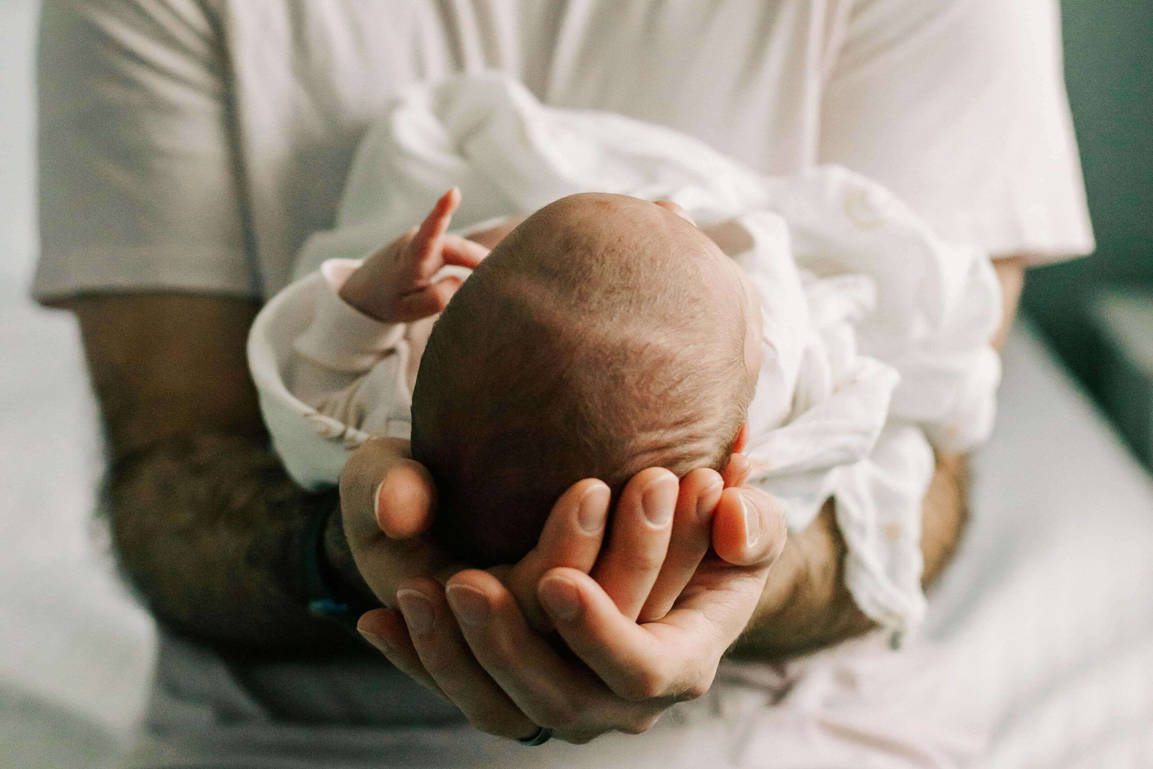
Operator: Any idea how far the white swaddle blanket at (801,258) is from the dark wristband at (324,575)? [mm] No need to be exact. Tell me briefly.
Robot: Looks like 221 mm.
